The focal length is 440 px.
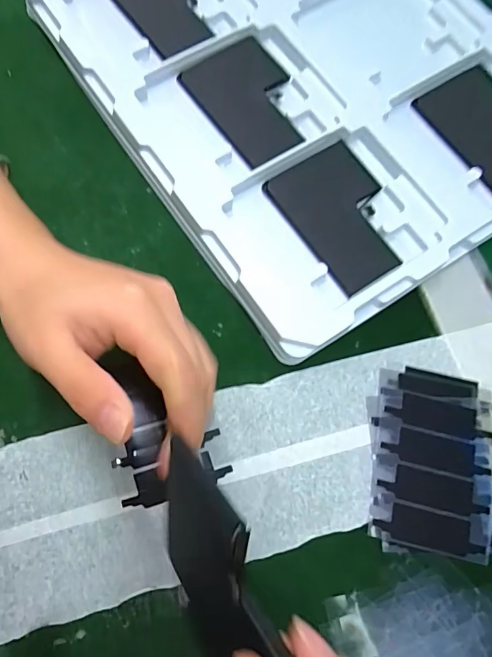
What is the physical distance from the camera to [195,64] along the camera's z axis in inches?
12.44

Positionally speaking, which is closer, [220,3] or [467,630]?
[467,630]

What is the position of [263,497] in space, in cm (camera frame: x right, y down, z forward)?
(0.6, 9.4, 24.5)

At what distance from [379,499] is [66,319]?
19.6 cm

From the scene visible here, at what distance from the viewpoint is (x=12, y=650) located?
0.187 metres

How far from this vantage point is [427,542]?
25.8cm

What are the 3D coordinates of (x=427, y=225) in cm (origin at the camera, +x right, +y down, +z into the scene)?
(10.5, -6.2, 30.7)

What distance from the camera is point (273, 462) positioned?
0.252 m

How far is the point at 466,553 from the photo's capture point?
261 mm

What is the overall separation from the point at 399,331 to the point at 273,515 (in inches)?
5.39

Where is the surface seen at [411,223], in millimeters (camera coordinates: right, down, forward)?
(96, -63, 307)

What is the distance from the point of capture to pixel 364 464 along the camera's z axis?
0.869 feet

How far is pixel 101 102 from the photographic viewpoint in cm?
28.4

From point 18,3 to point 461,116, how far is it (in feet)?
1.064

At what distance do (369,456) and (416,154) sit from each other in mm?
202

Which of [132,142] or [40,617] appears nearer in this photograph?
[40,617]

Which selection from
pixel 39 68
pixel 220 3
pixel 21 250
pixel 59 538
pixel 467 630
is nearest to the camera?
pixel 21 250

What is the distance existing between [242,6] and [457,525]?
365 mm

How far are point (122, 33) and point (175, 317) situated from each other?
0.243m

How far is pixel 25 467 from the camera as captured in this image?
0.214 m

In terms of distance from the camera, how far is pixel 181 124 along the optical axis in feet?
0.997

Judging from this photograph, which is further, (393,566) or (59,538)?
(393,566)

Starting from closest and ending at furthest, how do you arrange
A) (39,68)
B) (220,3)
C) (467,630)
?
(467,630)
(39,68)
(220,3)
